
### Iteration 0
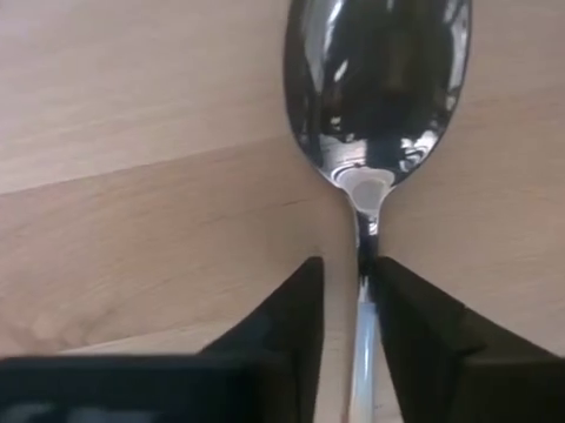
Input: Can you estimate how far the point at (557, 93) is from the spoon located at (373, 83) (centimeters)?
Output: 5.3
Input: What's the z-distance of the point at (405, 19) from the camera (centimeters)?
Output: 8.6

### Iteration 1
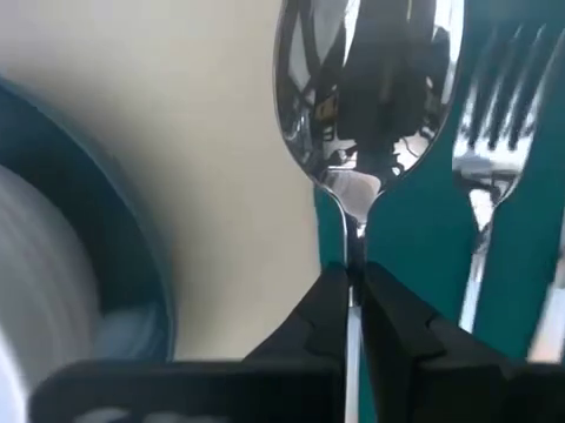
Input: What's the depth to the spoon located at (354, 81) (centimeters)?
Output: 9.4

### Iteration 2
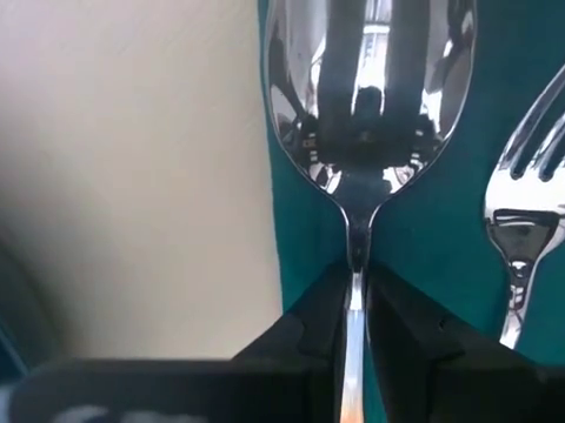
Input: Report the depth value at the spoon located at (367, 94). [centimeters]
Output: 8.4
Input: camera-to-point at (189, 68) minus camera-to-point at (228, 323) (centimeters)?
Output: -3.1
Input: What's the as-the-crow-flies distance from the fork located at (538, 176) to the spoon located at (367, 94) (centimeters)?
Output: 4.7
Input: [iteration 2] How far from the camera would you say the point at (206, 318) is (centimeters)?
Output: 12.9
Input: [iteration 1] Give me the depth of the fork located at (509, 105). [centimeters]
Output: 12.9
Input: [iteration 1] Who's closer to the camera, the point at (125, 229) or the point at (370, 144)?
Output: point at (370, 144)
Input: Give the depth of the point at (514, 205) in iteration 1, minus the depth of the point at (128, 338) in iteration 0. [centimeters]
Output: 2.1
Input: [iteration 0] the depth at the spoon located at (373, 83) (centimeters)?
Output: 8.9
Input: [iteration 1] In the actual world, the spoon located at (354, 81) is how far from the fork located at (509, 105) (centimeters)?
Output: 7.3
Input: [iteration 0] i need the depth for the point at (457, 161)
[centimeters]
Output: 10.1
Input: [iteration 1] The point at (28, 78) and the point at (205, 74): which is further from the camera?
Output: point at (28, 78)
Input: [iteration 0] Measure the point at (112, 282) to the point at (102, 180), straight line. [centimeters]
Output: 3.0
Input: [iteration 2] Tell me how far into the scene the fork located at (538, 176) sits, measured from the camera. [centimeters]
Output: 8.7
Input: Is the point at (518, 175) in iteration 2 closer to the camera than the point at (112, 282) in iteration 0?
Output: Yes.
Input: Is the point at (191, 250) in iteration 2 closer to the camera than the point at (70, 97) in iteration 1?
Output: Yes.
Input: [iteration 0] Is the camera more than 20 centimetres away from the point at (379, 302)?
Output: No.
